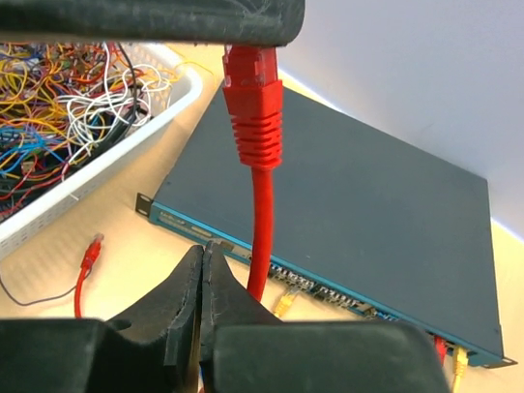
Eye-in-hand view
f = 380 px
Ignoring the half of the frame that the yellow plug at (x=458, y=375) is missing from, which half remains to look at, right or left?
right
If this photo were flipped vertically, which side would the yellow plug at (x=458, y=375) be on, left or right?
right
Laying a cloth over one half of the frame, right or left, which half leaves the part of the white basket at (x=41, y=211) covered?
left
